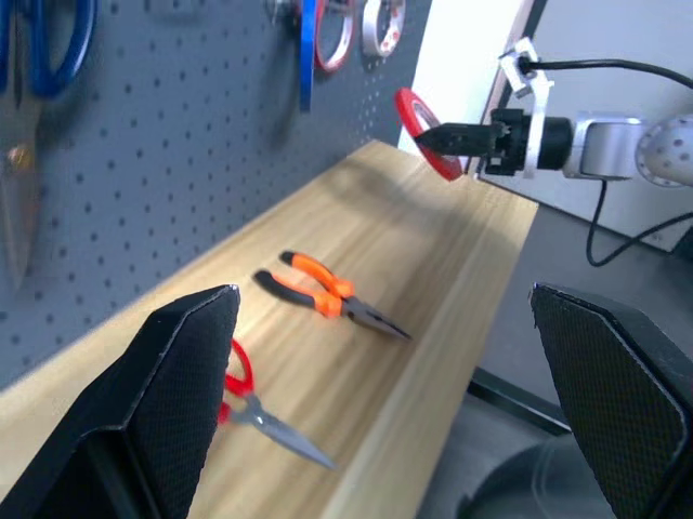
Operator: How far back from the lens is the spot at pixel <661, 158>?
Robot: Close to 35.4 centimeters.
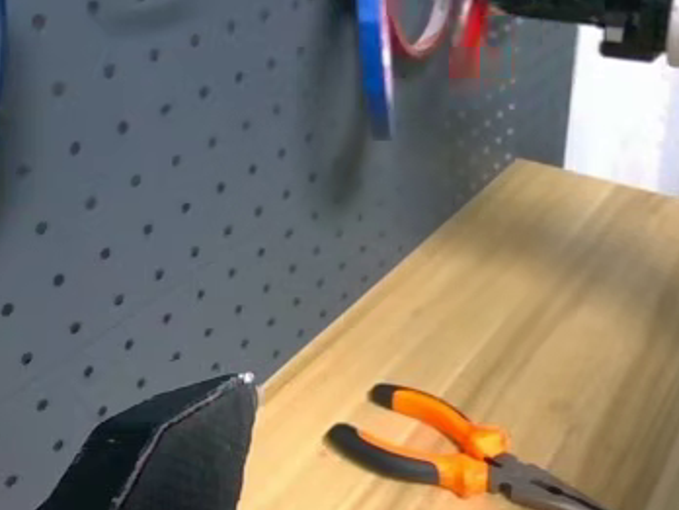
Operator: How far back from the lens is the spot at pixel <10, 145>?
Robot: Close to 29.0 centimeters.
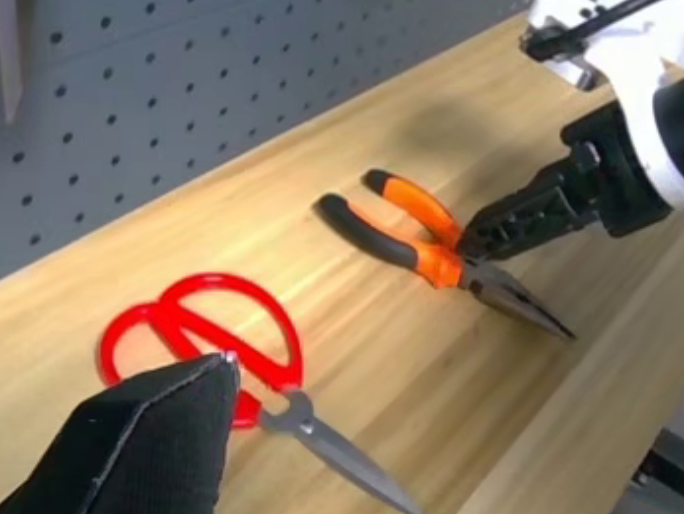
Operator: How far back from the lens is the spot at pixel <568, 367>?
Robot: Close to 39.2 centimeters.
